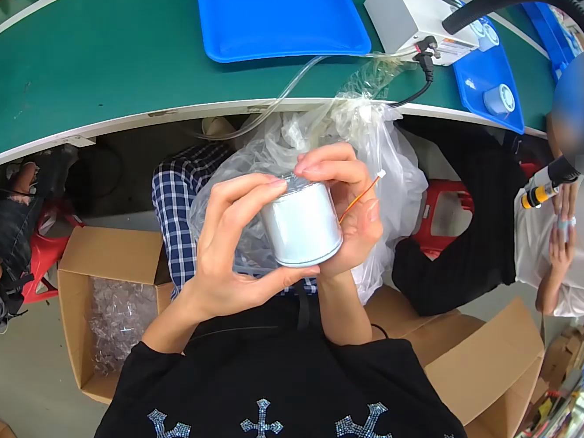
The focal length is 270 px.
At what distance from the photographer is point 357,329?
0.331 m

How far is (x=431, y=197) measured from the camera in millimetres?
1126

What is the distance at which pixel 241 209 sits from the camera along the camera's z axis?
167 mm

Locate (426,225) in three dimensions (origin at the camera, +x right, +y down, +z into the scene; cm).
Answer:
(60.9, 3.1, 110.3)

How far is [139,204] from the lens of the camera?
0.977 meters

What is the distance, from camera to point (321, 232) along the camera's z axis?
0.196 meters

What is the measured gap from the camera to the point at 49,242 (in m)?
0.589

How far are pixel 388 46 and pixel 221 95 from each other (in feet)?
0.969

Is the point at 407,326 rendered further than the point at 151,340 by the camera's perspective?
Yes

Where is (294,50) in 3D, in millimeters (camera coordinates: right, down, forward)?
(13, -241, 334)

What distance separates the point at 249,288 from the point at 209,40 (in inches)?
12.96

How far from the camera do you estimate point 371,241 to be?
18.0 cm

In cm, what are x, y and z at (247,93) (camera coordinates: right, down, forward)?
(-5.7, -17.4, 34.1)

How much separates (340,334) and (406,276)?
66.6cm

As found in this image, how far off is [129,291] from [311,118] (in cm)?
90.5

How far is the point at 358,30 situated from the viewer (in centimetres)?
34.7

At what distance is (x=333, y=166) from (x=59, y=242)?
89.7 centimetres

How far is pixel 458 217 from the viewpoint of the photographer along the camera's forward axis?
1.279 meters

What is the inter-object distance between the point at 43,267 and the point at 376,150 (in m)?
0.958
